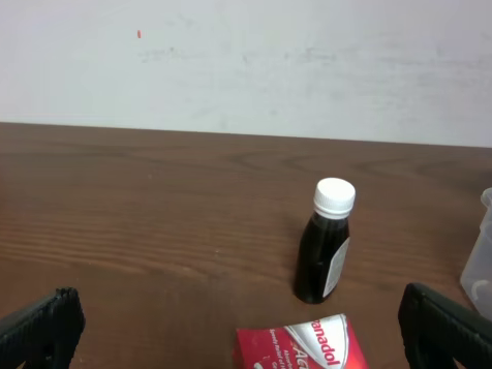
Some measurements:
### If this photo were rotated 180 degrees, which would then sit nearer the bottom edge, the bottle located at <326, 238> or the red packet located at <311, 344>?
the bottle

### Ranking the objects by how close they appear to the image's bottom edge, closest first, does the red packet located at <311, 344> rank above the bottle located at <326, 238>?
yes

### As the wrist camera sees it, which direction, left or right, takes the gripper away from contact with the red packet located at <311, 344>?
left

